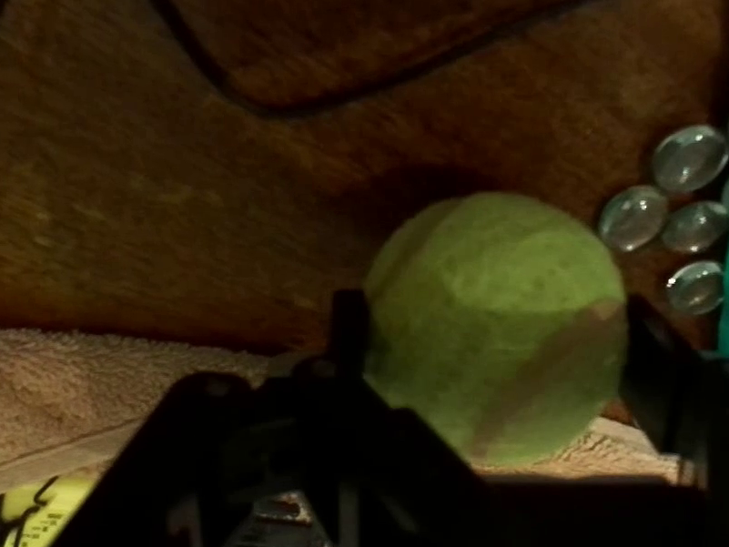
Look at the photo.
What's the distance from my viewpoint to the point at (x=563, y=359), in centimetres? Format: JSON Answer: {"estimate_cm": 13.9}
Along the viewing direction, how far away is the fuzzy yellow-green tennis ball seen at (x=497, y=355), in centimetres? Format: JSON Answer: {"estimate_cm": 13.6}
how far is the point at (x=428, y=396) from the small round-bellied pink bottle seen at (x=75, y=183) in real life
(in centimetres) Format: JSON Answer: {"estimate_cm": null}
